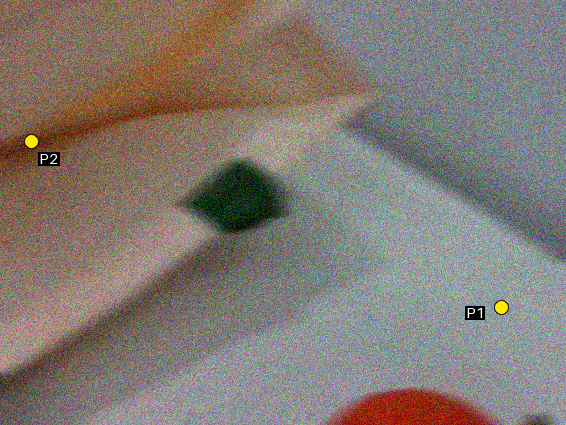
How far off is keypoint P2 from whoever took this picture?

31.6 cm

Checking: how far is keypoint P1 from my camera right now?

29.5 cm

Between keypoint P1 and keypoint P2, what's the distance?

28.3 cm

